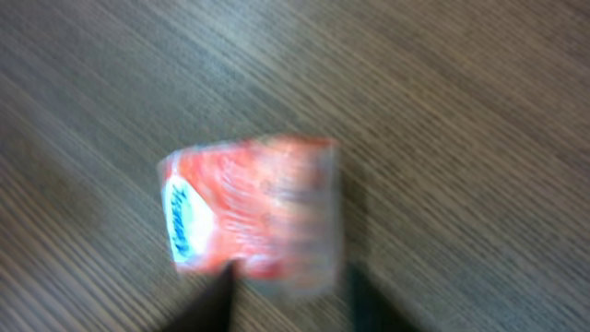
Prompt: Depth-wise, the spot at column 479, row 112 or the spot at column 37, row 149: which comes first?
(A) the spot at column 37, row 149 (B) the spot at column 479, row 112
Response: (B) the spot at column 479, row 112

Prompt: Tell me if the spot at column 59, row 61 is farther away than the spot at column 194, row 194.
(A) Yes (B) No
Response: (A) Yes

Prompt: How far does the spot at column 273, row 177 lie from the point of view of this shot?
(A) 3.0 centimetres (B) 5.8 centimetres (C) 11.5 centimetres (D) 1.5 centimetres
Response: (C) 11.5 centimetres

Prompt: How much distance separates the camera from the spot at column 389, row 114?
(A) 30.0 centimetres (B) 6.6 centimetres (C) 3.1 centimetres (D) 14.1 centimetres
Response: (D) 14.1 centimetres

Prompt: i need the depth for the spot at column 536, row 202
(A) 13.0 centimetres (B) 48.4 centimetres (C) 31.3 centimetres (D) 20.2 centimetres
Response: (A) 13.0 centimetres

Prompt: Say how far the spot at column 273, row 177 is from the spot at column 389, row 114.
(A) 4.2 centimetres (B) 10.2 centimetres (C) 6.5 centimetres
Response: (C) 6.5 centimetres

